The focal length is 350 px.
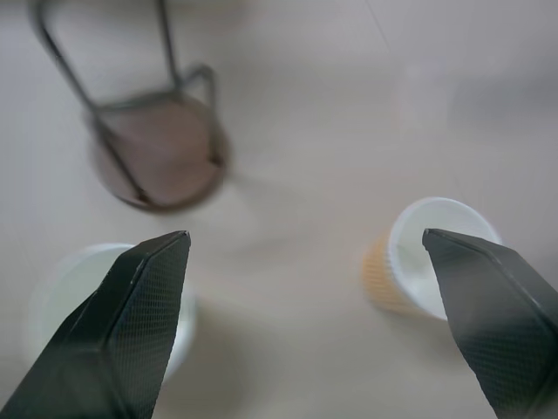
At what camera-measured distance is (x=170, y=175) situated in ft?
0.91

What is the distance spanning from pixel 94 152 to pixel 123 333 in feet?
0.82

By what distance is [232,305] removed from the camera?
26.0 centimetres

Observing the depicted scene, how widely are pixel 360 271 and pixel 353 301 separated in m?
0.03

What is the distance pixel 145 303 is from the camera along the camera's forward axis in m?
0.07

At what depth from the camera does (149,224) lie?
10.47 inches

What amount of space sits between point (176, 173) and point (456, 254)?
0.23 metres

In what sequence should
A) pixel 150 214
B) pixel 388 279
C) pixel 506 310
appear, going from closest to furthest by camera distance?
pixel 506 310, pixel 388 279, pixel 150 214

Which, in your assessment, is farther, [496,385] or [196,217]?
[196,217]

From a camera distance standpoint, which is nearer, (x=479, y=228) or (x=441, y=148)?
(x=479, y=228)

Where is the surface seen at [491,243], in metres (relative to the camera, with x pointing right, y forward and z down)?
(0.052, 0.081, 0.008)

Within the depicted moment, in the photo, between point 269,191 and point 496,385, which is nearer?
point 496,385

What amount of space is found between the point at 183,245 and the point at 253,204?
0.625 ft

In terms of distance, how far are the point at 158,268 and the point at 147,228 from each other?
0.20 metres

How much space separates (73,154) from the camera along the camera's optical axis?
0.883ft

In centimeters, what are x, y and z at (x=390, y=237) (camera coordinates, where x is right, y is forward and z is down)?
(7.4, 21.9, 1.8)

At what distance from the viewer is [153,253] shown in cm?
7.7

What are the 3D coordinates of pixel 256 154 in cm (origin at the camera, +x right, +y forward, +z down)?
(-1.5, 29.9, -4.8)

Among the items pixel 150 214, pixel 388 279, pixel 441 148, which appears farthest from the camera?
pixel 441 148

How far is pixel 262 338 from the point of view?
25.7 cm

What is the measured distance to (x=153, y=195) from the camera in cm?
27.1

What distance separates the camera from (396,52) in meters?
0.36
